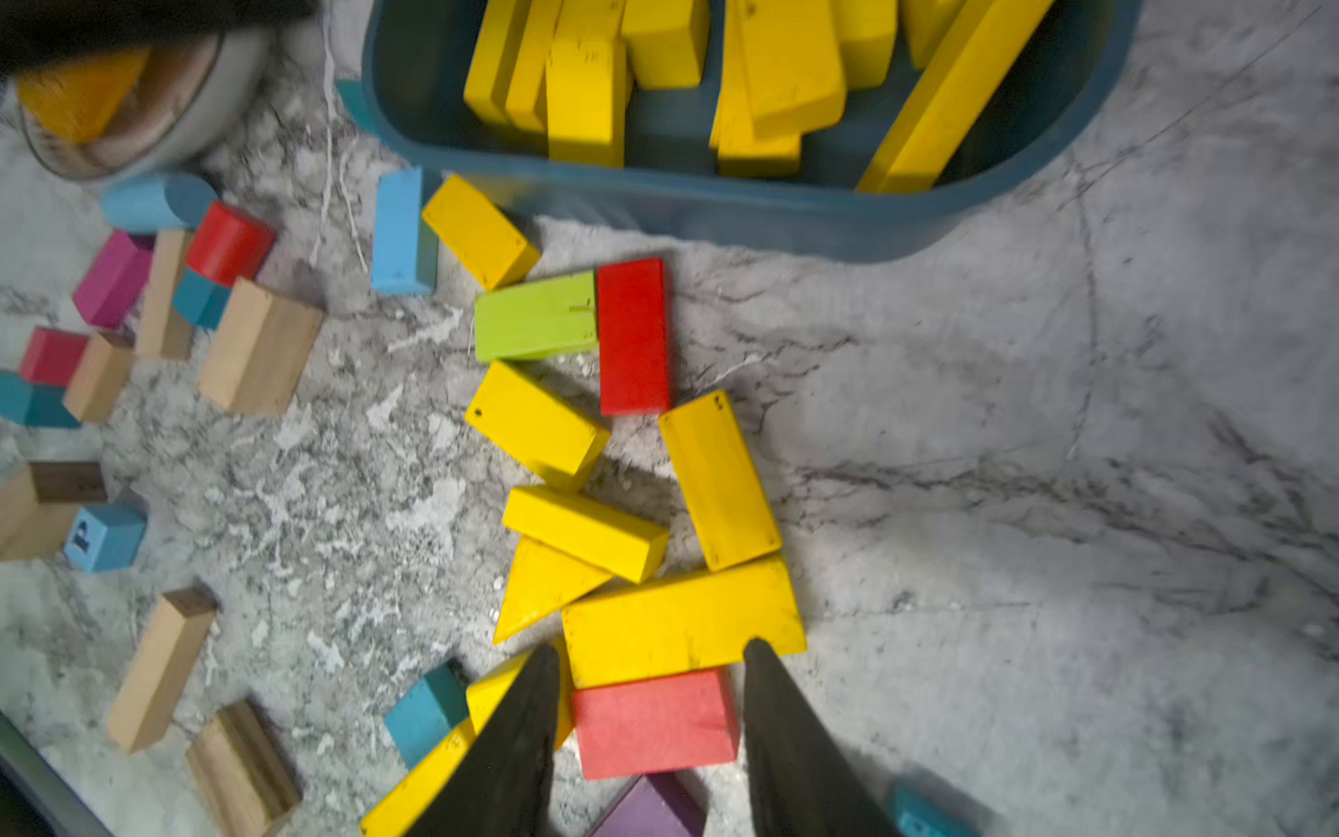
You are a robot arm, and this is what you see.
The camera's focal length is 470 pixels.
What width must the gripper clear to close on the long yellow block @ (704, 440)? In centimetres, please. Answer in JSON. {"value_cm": 2.9}
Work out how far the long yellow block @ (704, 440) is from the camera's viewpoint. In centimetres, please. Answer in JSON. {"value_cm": 18.3}
